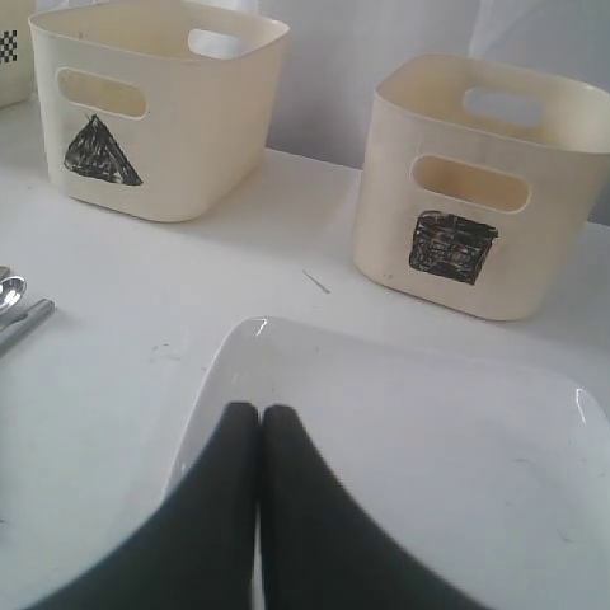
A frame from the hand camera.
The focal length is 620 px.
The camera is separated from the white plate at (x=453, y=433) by 0.376 m.
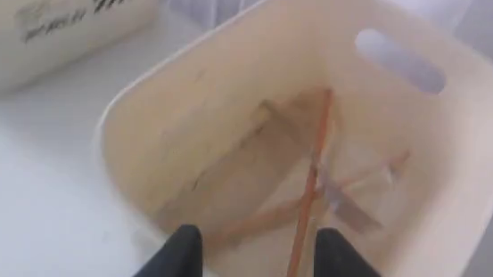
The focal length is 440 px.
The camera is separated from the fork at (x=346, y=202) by 0.383 m.
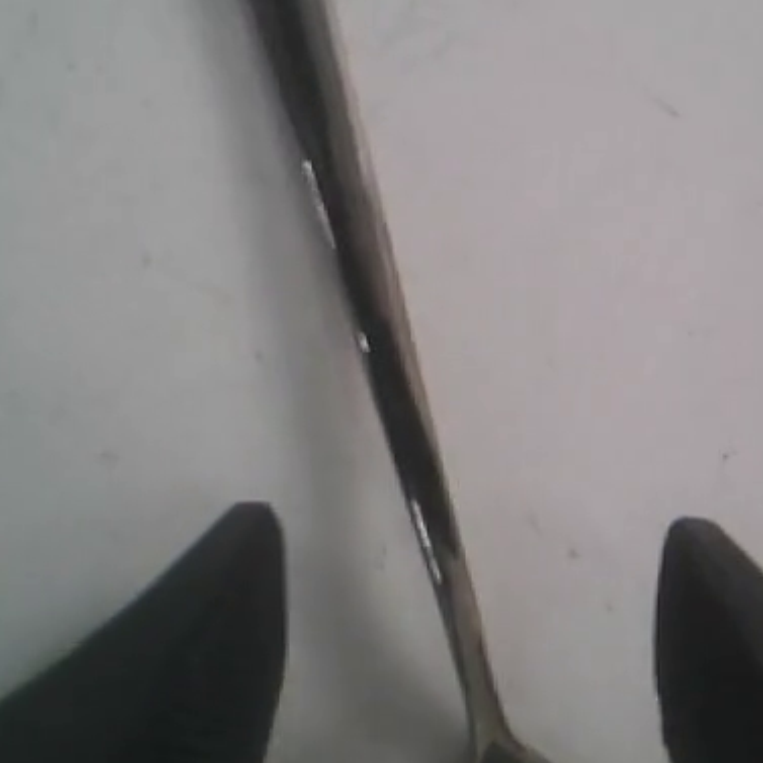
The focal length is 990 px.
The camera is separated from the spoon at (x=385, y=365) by 0.137 m.
